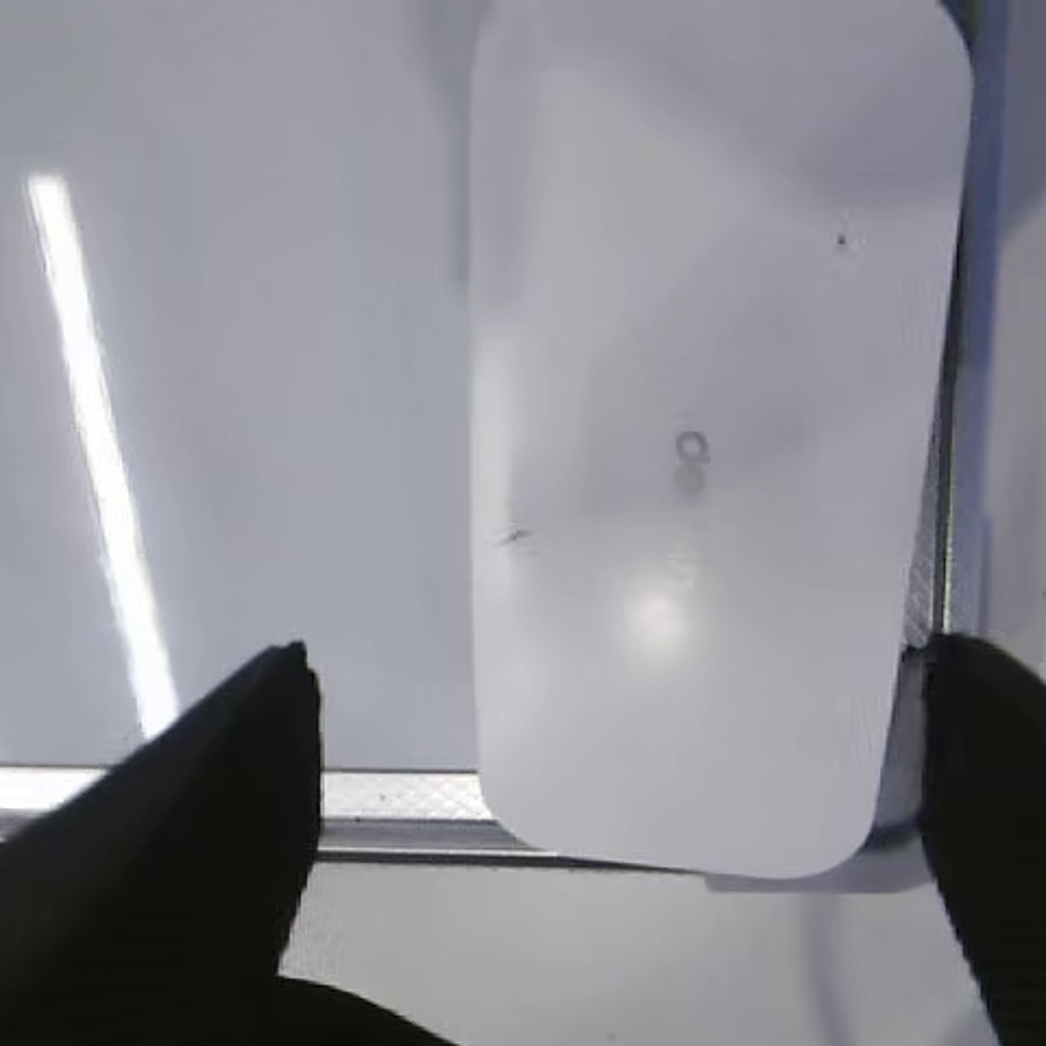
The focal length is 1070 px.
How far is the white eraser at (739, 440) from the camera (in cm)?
14.0
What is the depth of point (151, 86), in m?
0.170
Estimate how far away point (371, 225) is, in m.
0.174
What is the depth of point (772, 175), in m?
0.131
